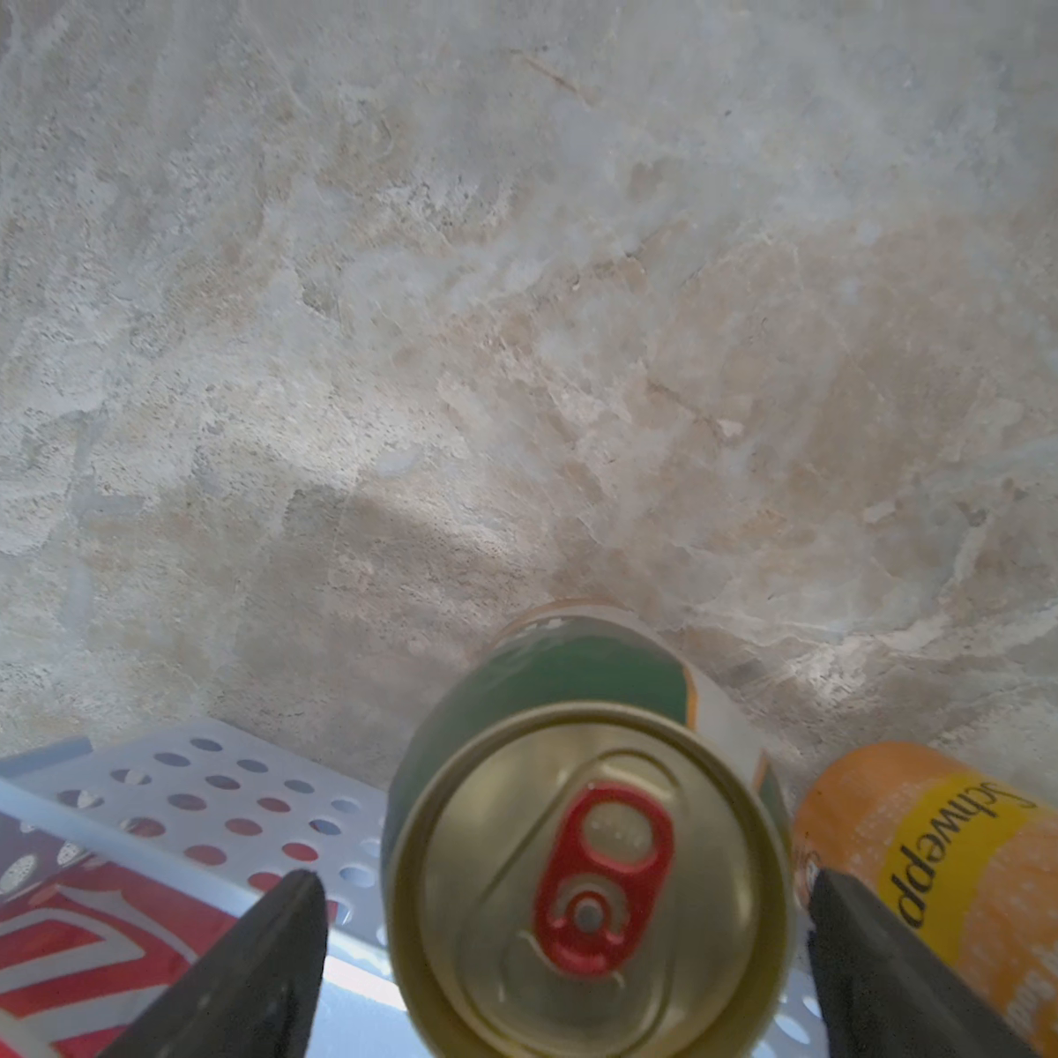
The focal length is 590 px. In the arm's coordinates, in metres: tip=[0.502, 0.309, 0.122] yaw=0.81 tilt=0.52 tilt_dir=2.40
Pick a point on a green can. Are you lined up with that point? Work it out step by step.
Green can: pixel (588, 894)
Spot straight below the gripper: (569, 900)
Offset right in the picture ≈ 0.002 m
Offset up in the picture ≈ 0.008 m
Picture right, in the arm's axes = (cos(yaw), sin(yaw)) = (cos(0.81), sin(0.81)) = (0.689, 0.724)
Picture up, in the arm's axes = (-sin(yaw), cos(yaw)) = (-0.724, 0.689)
Move = offset right · picture right + offset up · picture up = 0.002 · (0.689, 0.724) + 0.008 · (-0.724, 0.689) = (-0.004, 0.007) m
Target = tip + move = (0.502, 0.309) + (-0.004, 0.007) = (0.498, 0.316) m
Distance to move = √((-0.004)² + 0.007²) = 0.008 m
Lined up (within 0.02 m)? 0.008 < 0.02, so yes
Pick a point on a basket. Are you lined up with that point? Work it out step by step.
Basket: pixel (230, 813)
Spot straight below the gripper: (569, 900)
Offset right in the picture ≈ -0.082 m
Offset up in the picture ≈ -0.004 m
Picture right, in the arm's axes = (cos(yaw), sin(yaw)) = (cos(0.81), sin(0.81)) = (0.689, 0.724)
Picture up, in the arm's axes = (-sin(yaw), cos(yaw)) = (-0.724, 0.689)
Move = offset right · picture right + offset up · picture up = -0.082 · (0.689, 0.724) + (-0.004) · (-0.724, 0.689) = (-0.054, -0.062) m
Target = tip + move = (0.502, 0.309) + (-0.054, -0.062) = (0.448, 0.247) m
Distance to move = √((-0.054)² + (-0.062)²) = 0.082 m
Lined up (within 0.02 m)? 0.082 ≥ 0.02, so no
